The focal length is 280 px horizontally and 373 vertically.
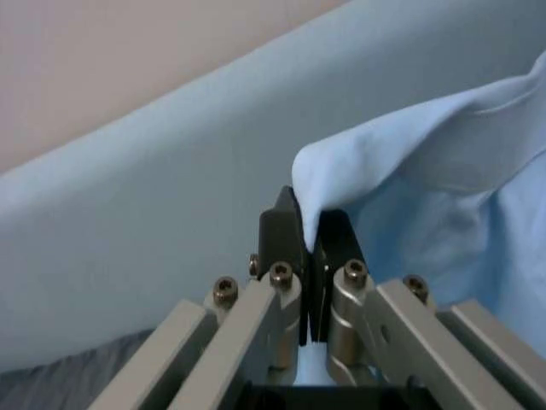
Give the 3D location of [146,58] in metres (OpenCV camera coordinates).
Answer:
(-0.212, -0.189, 0.470)

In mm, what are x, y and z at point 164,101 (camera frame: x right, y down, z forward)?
(-185, -137, 479)

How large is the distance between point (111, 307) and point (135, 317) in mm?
60

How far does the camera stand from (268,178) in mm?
486

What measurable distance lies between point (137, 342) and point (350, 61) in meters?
0.67

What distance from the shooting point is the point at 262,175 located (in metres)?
0.48

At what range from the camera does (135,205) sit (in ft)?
1.64

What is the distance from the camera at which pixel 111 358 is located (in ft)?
2.21

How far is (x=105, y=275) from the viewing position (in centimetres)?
57.8

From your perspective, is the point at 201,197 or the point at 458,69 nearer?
the point at 458,69

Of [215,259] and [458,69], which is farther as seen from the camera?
[215,259]

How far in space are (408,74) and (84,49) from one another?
0.51 metres

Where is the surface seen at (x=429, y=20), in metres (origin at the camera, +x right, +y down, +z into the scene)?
(0.218, -0.190, 0.376)

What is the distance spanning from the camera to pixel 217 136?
43.7cm

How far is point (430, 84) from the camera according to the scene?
390mm

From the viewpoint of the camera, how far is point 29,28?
431 mm

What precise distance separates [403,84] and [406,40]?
0.04 metres

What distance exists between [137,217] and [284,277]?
1.610 feet

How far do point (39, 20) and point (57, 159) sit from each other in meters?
0.18

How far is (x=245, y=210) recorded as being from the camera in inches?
20.58
